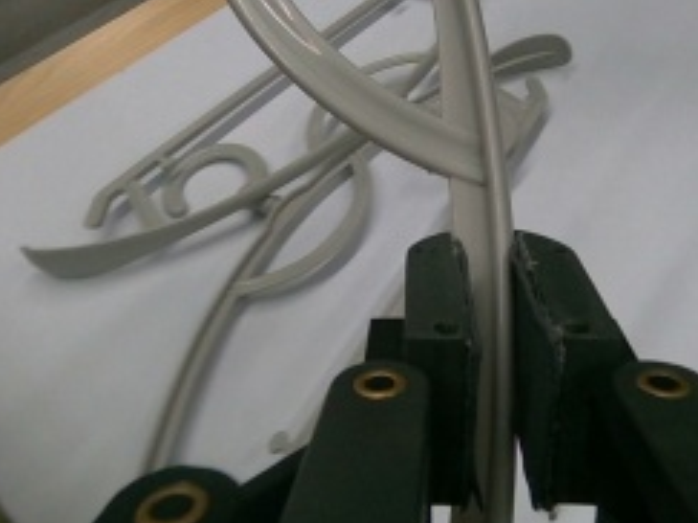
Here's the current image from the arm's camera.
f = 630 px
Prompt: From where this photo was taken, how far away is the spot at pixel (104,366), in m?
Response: About 0.334 meters.

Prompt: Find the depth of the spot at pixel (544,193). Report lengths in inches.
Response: About 14.3 inches.

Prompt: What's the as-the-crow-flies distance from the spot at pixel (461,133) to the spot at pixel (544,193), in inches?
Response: About 11.3 inches.

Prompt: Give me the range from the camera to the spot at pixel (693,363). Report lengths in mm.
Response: About 287 millimeters.

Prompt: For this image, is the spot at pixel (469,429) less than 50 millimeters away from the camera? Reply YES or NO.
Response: NO.

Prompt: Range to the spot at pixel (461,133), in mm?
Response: About 95 millimeters.

